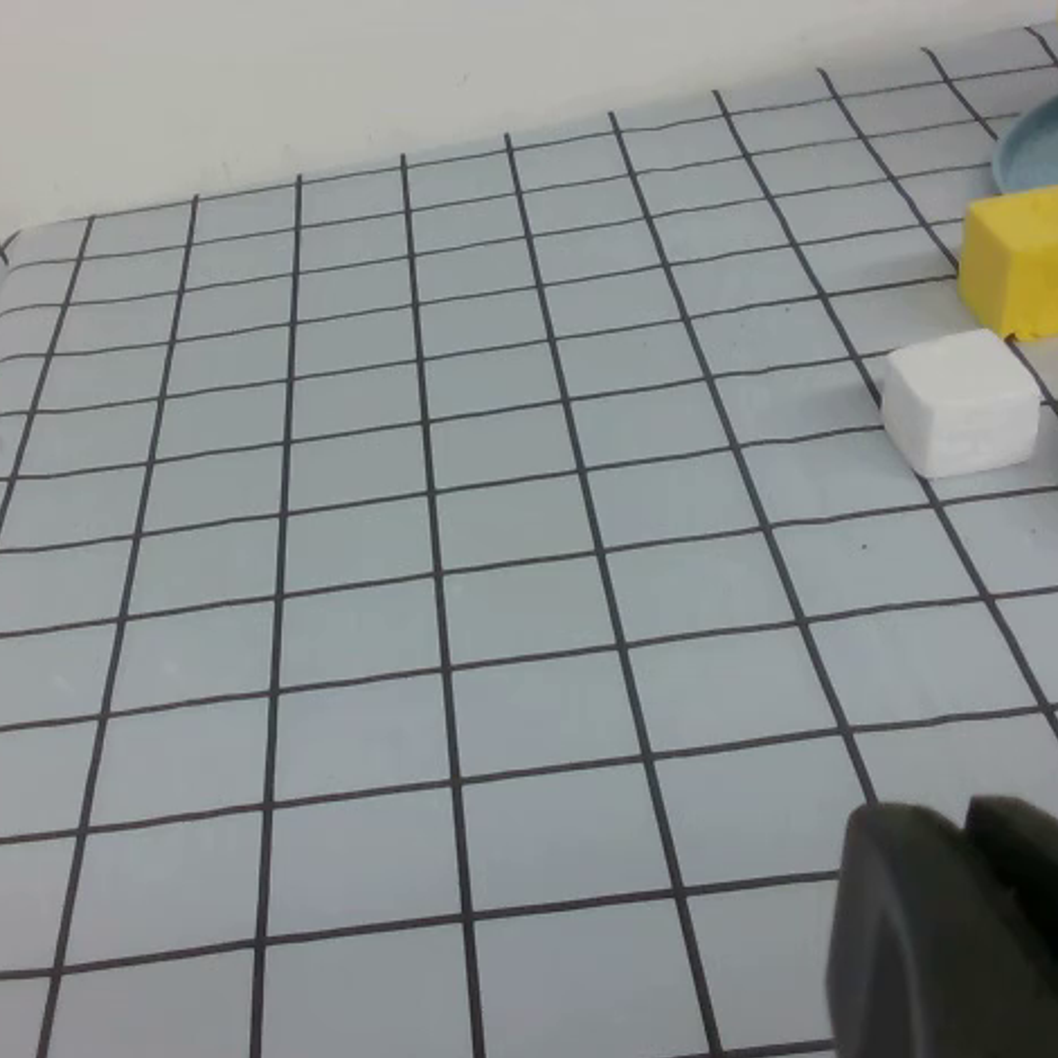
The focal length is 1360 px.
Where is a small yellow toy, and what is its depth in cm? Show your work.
Location: (1038, 248)
Edge pixels: (1038, 190), (1038, 336)
Apparent size = 336 - 190 = 146 px
Actual size ~ 4.8 cm
Distance = focal length * actual size / apparent size = 1360 * 4.8 / 146 = 44.7 cm
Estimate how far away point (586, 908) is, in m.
0.31
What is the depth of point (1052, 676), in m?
0.34
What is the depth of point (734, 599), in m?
0.38
